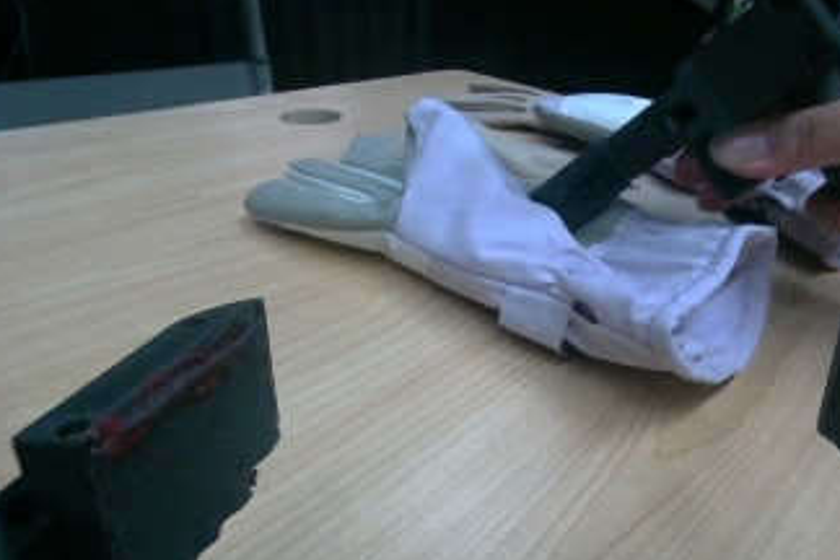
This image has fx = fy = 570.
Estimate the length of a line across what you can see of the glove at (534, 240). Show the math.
Real size ≈ 20.9 cm
Edge pixels: (335, 164), (761, 327)
Apparent size = √((761 - 335)² + (327 - 164)²) = 456 px
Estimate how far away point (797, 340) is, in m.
0.232
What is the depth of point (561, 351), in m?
0.208
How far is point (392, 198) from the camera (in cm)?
25.3
